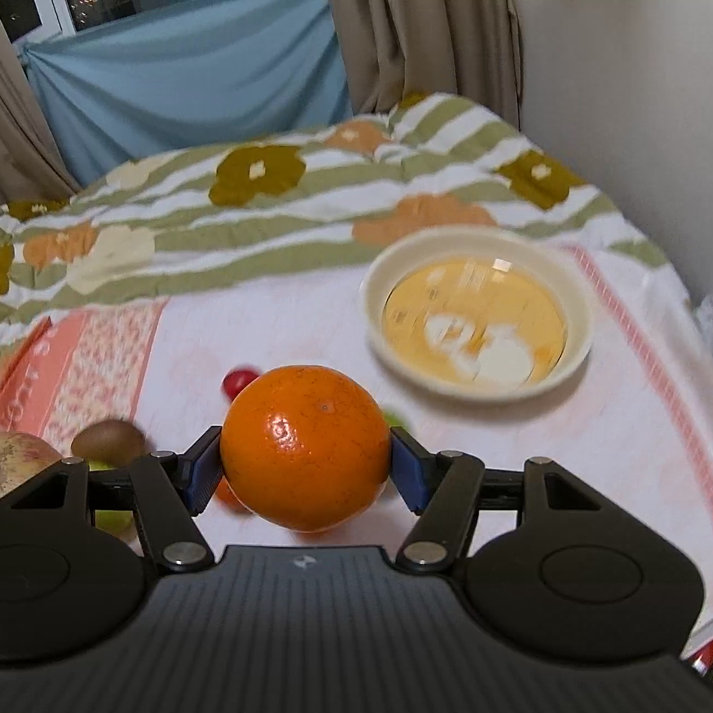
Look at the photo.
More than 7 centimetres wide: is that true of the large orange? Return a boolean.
False

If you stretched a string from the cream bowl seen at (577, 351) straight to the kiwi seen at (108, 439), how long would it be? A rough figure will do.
35 centimetres

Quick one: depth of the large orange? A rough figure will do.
11 centimetres

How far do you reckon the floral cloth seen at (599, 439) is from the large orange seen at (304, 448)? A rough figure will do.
25 centimetres

